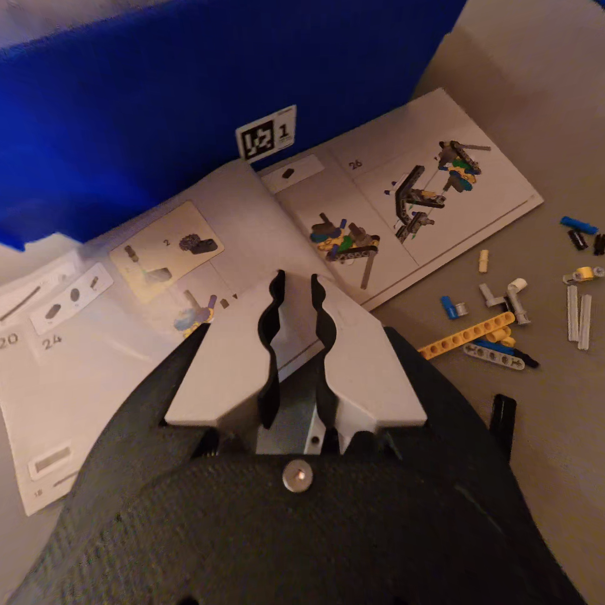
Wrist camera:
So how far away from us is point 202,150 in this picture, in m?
0.144
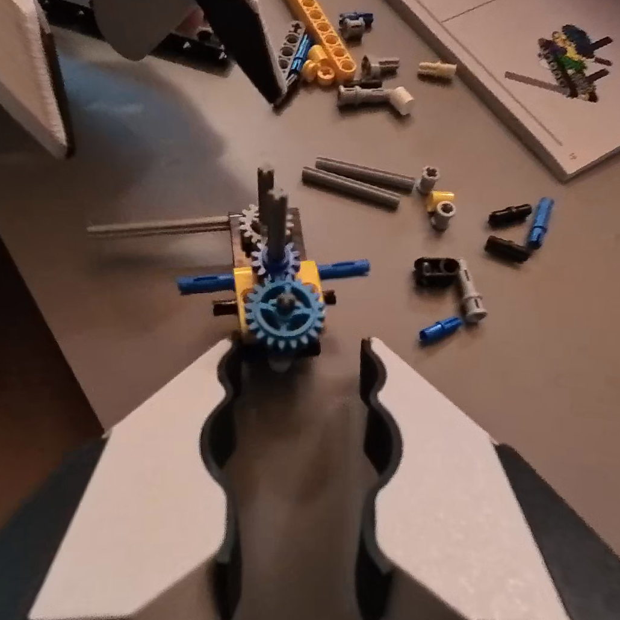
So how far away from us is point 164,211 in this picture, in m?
0.189
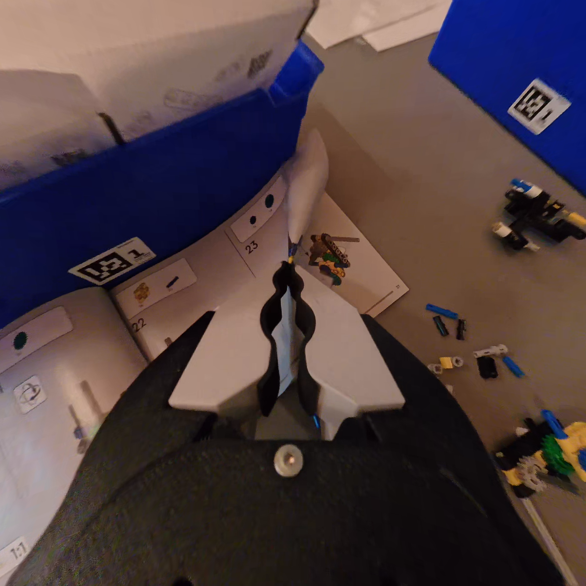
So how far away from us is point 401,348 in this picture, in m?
0.082
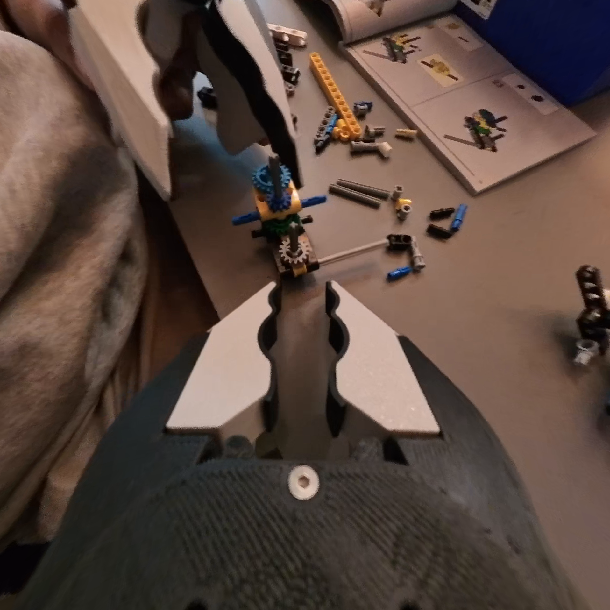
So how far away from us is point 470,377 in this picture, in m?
0.148
